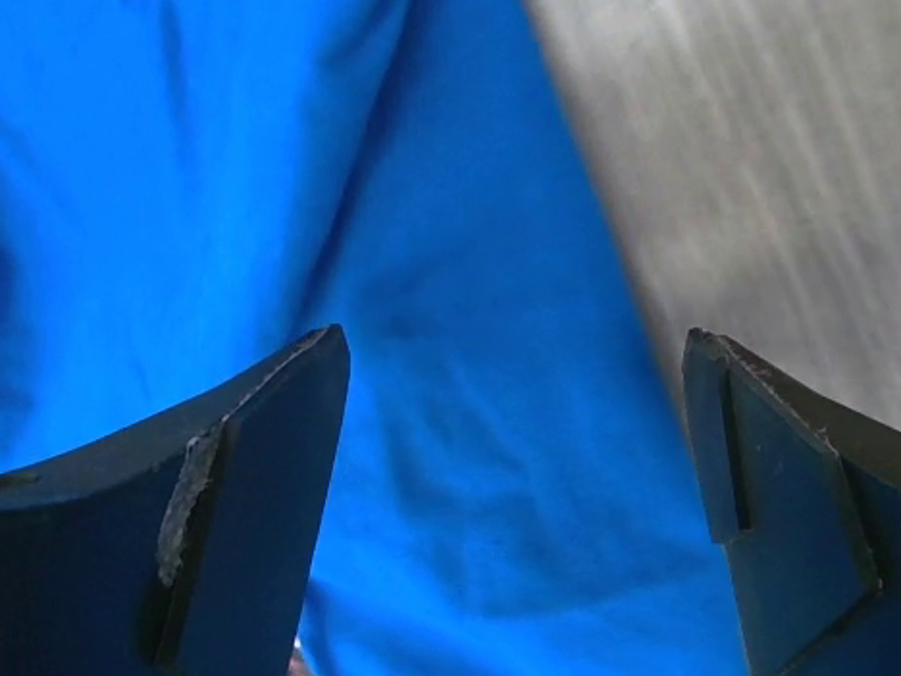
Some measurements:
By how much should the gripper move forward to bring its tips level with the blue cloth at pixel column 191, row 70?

4.3 centimetres

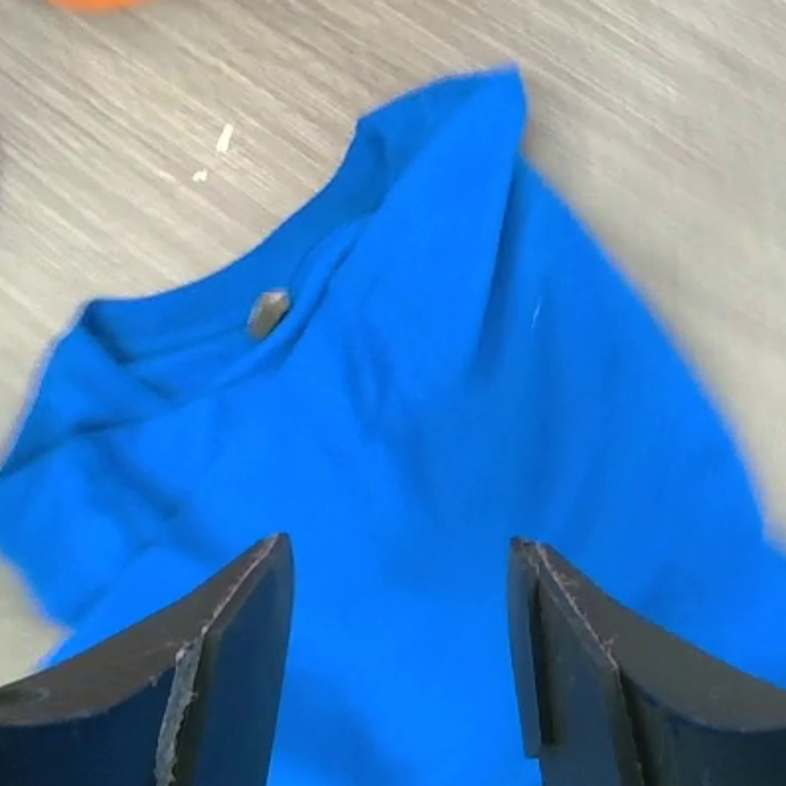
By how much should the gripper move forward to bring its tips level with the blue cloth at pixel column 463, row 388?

11.7 centimetres

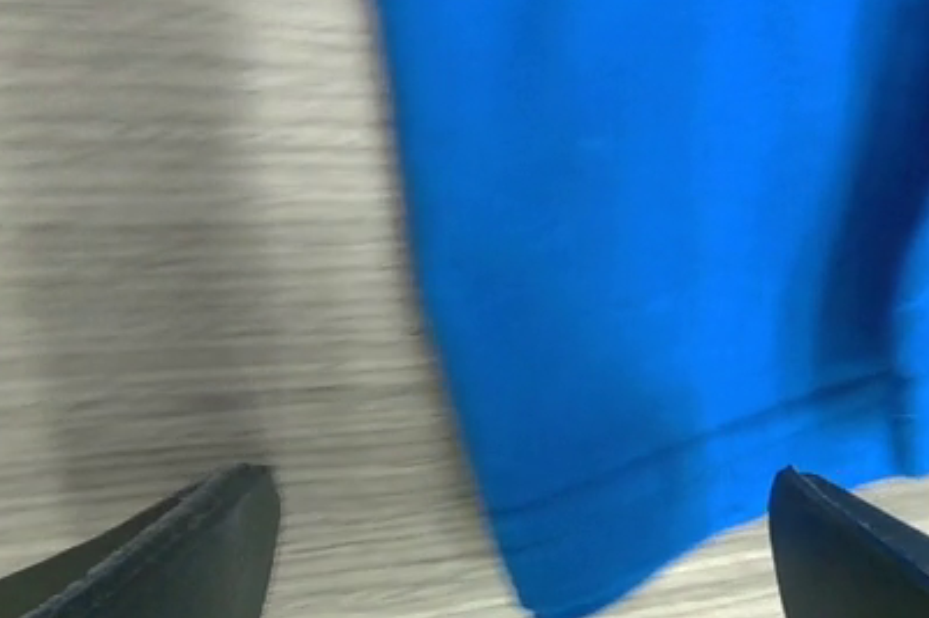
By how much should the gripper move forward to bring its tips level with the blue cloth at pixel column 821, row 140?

6.5 centimetres

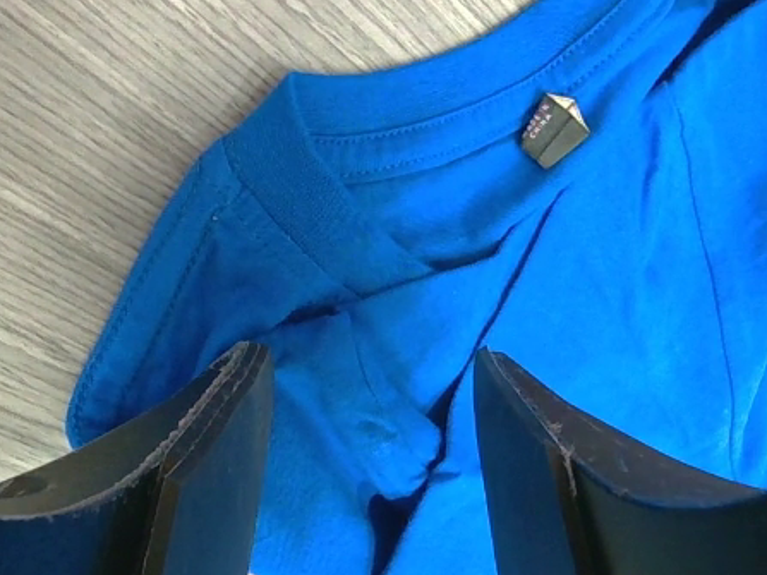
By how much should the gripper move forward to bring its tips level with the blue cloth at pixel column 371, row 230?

2.5 centimetres

